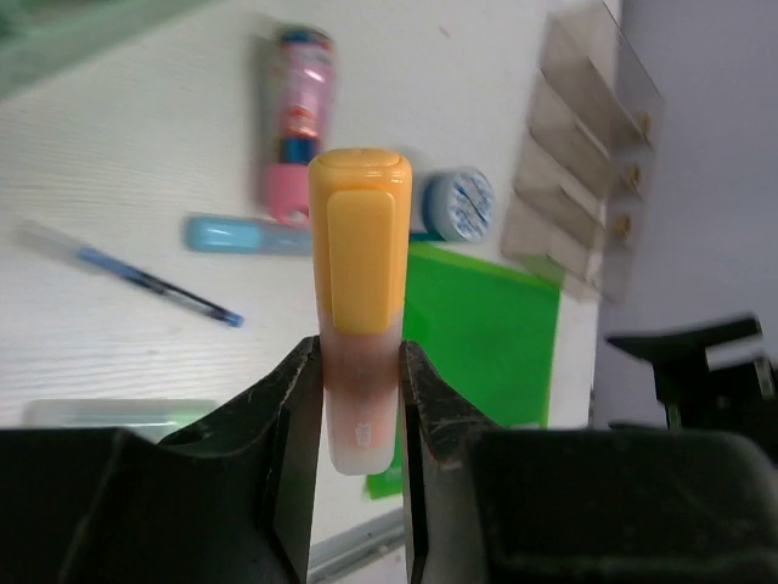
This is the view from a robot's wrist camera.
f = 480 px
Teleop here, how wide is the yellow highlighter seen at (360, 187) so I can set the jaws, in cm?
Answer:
2.2
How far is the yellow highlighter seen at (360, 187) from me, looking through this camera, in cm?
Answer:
10.3
